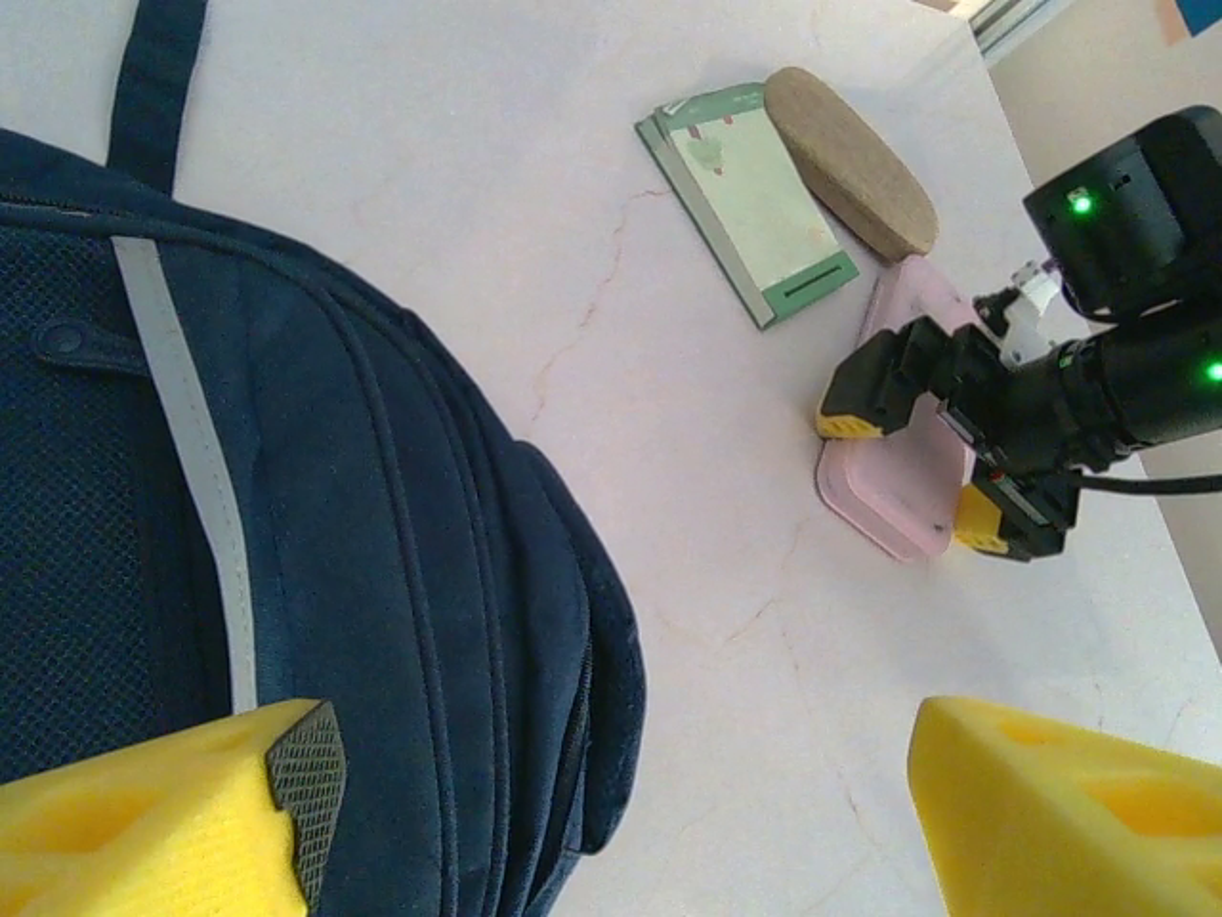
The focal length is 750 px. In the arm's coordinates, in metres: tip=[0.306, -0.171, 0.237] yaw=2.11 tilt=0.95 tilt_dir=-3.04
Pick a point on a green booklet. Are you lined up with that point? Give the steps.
Green booklet: at (745, 201)
Where the gripper would land, going straight down: (379, 748)
Gap right in the image: about 0.199 m
Gap up in the image: about 0.307 m
Image right, in the arm's axes = (cos(yaw), sin(yaw)) = (cos(2.11), sin(2.11)) = (-0.513, 0.858)
Image up, in the arm's axes = (-sin(yaw), cos(yaw)) = (-0.858, -0.513)
Move = gap right * image right + gap up * image up = 0.199 * (-0.513, 0.858) + 0.307 * (-0.858, -0.513) = (-0.365, 0.013) m
Goal = tip + move = (0.306, -0.171) + (-0.365, 0.013) = (-0.059, -0.158) m
Length of the move = sqrt((-0.365)^2 + 0.013^2) = 0.365 m
Lined up (within 0.02 m)? 0.365 >= 0.02, so no
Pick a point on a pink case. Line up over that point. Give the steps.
Pink case: at (890, 478)
Where the gripper would land, going straight down: (379, 748)
Gap right in the image: about 0.286 m
Gap up in the image: about 0.143 m
Image right, in the arm's axes = (cos(yaw), sin(yaw)) = (cos(2.11), sin(2.11)) = (-0.513, 0.858)
Image up, in the arm's axes = (-sin(yaw), cos(yaw)) = (-0.858, -0.513)
Move = gap right * image right + gap up * image up = 0.286 * (-0.513, 0.858) + 0.143 * (-0.858, -0.513) = (-0.269, 0.172) m
Goal = tip + move = (0.306, -0.171) + (-0.269, 0.172) = (0.037, 0.001) m
Length of the move = sqrt((-0.269)^2 + 0.172^2) = 0.319 m
Lined up before moving (within 0.02 m)? 0.319 >= 0.02, so no
